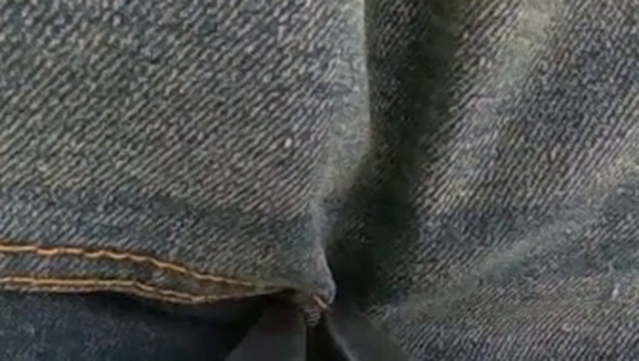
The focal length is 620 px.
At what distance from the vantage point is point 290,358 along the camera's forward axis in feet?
0.26

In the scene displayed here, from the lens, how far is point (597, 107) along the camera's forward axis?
0.368 feet

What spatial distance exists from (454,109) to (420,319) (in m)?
0.04

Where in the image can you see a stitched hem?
(287, 291)

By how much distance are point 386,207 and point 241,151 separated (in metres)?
0.03

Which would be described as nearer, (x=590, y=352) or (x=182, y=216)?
(x=182, y=216)

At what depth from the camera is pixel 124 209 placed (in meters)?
0.09

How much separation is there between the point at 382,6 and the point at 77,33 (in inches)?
1.97

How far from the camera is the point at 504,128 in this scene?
4.39 inches

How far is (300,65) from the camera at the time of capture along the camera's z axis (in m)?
0.09

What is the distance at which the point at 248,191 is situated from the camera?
95 mm

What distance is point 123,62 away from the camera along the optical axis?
0.08m

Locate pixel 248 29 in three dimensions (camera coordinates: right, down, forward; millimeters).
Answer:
(-10, -21, 87)

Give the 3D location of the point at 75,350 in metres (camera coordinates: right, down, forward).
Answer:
(-0.041, 0.028, 0.097)

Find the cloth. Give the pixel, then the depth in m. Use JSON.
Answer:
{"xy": [277, 230], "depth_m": 0.099}

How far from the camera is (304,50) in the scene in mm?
90

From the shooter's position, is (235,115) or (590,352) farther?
(590,352)

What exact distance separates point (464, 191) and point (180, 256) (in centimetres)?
5.0
